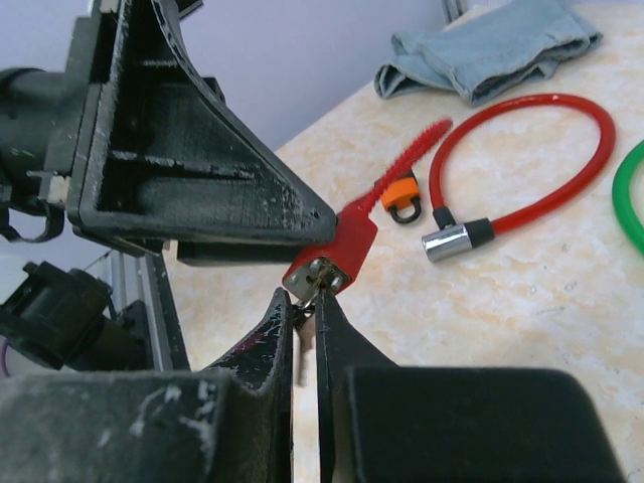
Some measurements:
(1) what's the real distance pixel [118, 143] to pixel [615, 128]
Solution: 16.6 inches
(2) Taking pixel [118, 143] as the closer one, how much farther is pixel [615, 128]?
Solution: 9.1 inches
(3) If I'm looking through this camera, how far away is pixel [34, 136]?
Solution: 6.0 inches
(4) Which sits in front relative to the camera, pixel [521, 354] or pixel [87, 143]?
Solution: pixel [87, 143]
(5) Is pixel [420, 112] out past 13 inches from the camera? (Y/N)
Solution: Y
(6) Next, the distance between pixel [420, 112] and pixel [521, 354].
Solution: 15.1 inches
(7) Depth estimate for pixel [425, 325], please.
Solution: 12.9 inches
